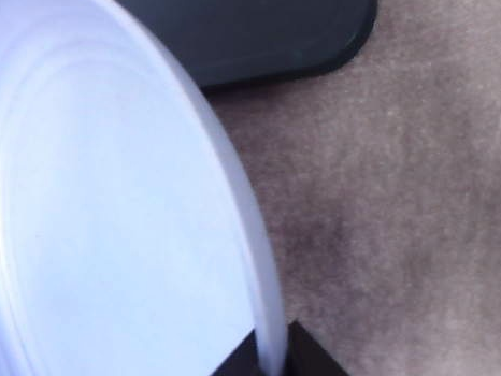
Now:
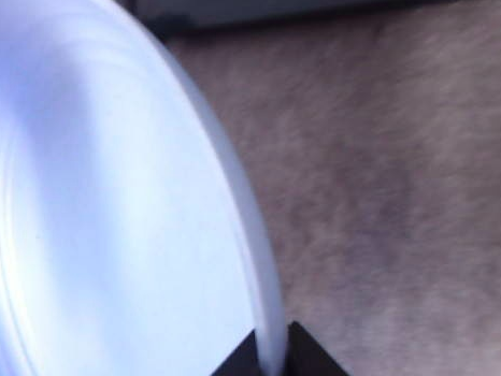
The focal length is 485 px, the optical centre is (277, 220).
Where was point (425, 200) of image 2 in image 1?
hidden
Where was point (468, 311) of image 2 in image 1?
hidden
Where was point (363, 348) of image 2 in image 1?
out of view
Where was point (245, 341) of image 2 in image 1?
on the gripper
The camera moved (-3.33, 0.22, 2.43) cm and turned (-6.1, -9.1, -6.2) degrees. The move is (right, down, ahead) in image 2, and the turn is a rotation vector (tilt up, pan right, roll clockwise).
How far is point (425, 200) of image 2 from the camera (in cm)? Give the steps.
In image 1: hidden, so can't triangulate
Depth by eye ≈ 18.6 cm
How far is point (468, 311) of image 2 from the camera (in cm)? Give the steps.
In image 1: hidden, so can't triangulate
Depth by eye ≈ 17.4 cm
